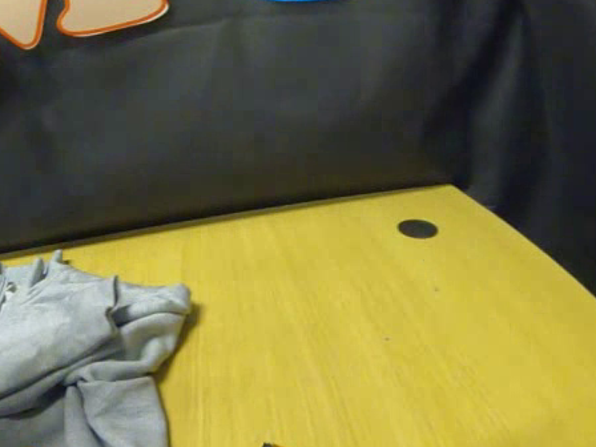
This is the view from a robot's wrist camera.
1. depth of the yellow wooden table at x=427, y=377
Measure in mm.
321
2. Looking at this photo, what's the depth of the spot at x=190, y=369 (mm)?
339
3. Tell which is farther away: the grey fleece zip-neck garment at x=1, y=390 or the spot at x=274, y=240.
spot at x=274, y=240
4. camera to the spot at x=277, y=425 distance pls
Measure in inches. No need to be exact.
11
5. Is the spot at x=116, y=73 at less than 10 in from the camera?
no
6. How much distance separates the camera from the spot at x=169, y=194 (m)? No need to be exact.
0.63
